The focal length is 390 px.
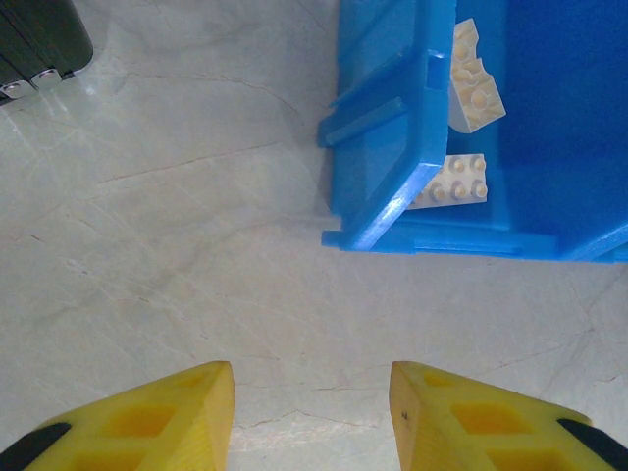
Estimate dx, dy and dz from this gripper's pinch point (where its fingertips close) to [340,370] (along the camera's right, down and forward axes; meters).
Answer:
(0.020, 0.051, 0.155)

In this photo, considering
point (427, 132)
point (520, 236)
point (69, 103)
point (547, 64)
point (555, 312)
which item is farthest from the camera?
point (555, 312)

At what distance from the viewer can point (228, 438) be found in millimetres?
87

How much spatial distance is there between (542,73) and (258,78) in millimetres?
183

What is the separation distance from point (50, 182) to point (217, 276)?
0.096 metres

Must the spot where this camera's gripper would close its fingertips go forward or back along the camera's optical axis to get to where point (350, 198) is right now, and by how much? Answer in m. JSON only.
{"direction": "forward", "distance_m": 0.111}

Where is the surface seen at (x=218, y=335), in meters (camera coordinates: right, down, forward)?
(-0.052, 0.057, 0.221)

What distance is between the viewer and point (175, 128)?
0.686 ft

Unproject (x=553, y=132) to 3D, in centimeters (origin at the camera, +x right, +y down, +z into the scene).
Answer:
(15.3, -6.5, 23.8)

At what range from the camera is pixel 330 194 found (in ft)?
0.788

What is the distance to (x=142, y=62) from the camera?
0.665ft

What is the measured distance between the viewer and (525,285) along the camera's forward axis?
29.6 cm

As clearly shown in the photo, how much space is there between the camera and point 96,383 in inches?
7.94

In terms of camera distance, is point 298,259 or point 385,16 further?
point 298,259

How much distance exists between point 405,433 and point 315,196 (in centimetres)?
17.1

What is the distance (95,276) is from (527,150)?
276 mm

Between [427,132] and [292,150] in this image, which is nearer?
[427,132]

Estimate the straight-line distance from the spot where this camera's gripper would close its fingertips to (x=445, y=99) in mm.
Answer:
104

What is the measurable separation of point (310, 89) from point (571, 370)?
0.307 meters

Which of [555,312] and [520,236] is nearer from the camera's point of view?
[520,236]

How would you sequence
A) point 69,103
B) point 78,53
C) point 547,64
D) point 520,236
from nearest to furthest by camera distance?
point 78,53
point 69,103
point 520,236
point 547,64

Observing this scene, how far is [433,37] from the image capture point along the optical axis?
132 millimetres

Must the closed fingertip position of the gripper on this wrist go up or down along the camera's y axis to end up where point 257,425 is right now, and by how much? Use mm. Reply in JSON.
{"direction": "down", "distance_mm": 79}

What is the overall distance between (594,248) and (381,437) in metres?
0.177

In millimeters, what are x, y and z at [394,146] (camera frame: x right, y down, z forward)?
(34, -35, 150)

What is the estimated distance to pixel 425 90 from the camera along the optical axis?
0.434ft

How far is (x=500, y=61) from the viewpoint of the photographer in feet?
0.902
